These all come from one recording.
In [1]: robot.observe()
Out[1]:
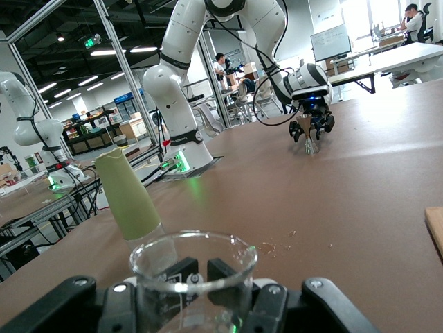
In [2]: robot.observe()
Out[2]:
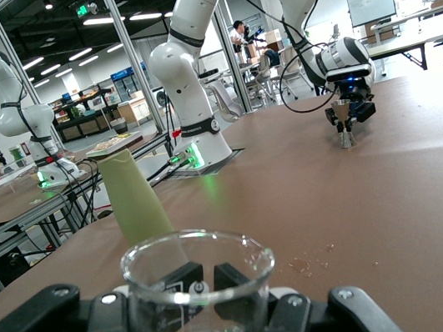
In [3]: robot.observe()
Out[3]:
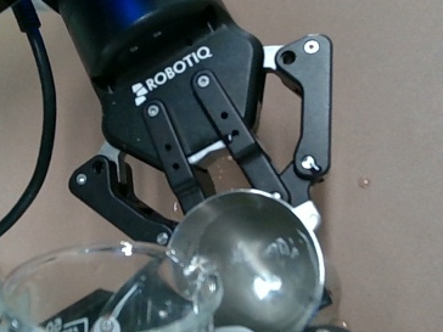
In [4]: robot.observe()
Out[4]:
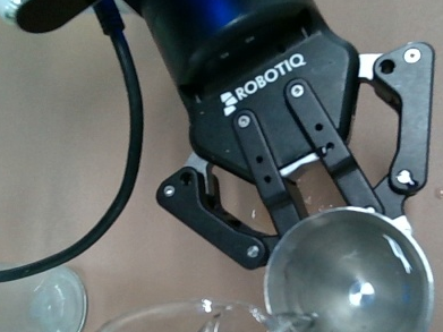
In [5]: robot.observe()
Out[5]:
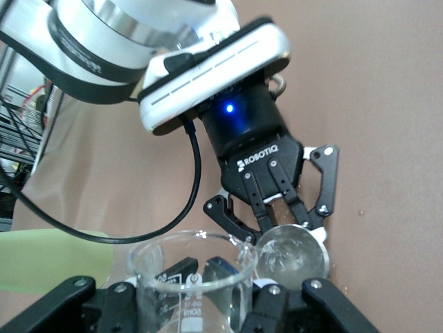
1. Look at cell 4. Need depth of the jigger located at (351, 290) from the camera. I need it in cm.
I'd say 12.3 cm.
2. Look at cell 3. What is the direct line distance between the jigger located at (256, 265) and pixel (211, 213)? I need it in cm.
2.0 cm
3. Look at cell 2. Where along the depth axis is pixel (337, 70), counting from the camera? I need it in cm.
I'd say 90.1 cm.
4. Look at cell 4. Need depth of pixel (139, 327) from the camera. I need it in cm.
13.6 cm, roughly.
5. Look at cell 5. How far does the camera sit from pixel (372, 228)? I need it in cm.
It's roughly 28.1 cm from the lens.
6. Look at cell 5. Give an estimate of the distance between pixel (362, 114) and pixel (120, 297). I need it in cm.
It comes to 32.7 cm.
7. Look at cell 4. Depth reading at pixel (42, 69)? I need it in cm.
46.6 cm or so.
